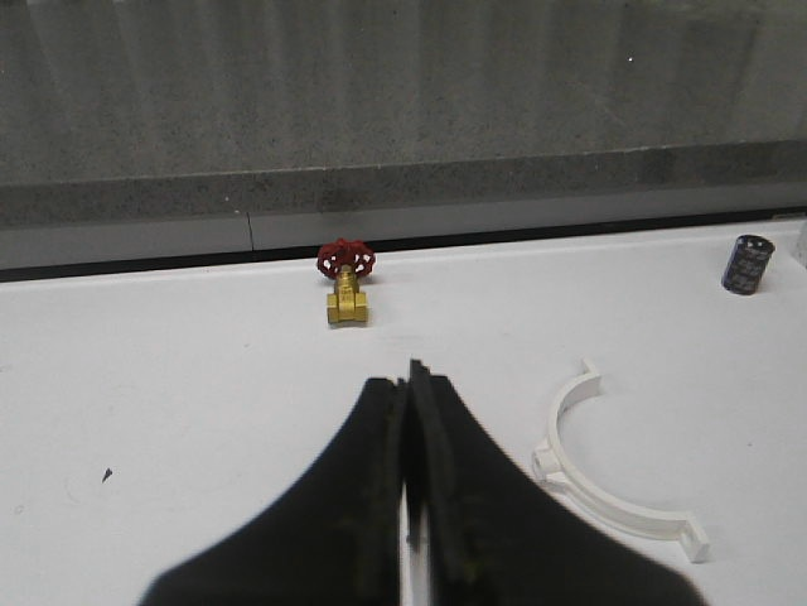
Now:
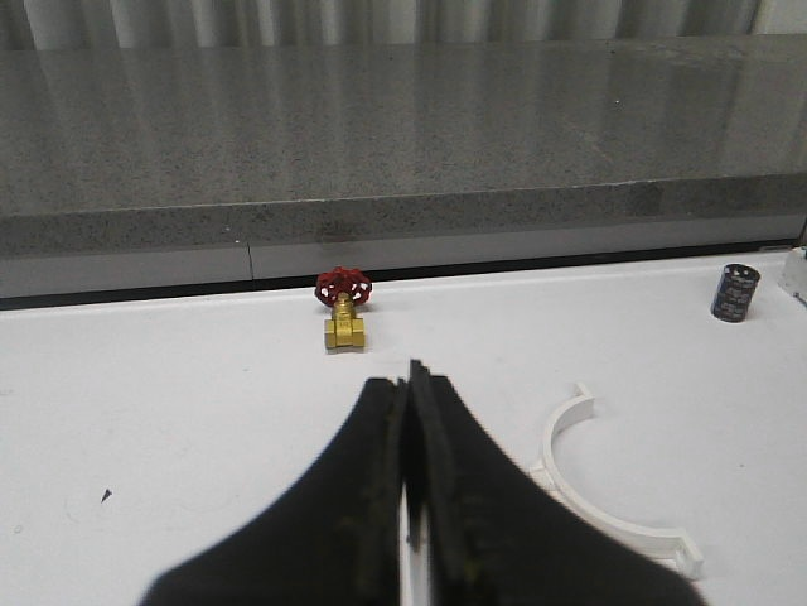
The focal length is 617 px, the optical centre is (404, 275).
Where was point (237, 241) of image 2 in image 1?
[237, 211]
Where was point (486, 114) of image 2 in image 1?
[493, 74]
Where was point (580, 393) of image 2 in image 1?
[587, 370]
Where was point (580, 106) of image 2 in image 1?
[592, 65]
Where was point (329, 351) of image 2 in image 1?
[332, 326]
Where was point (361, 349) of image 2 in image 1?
[363, 323]
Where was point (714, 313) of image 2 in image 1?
[725, 286]
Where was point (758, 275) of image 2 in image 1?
[772, 247]
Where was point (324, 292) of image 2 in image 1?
[326, 264]
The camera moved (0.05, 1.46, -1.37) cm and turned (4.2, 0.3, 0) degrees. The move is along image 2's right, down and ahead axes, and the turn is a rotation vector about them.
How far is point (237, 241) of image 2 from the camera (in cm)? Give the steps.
In image 1: (237, 211)
Lens distortion: small
With the camera's turn undone = (237, 211) rotated by (-4.2, -0.3, 0) degrees = (234, 256)
Shift in y = 256 - 241 = 15 px
Pixels from centre = 256 - 275 = -19 px
Depth = (focal length * move down - pixels from centre * move ahead) / shift = (617 * 1.46 - (-19) * (-1.37)) / 15 = (900.82 - 26.03) / 15 = 874.79 / 15 = 58.3 cm
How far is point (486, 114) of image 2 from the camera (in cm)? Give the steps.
In image 1: (493, 74)
Lens distortion: small
With the camera's turn undone = (493, 74) rotated by (-4.2, -0.3, 0) degrees = (488, 123)
Shift in y = 123 - 114 = 9 px, too small to triangulate
Depth ~ 76.5 cm
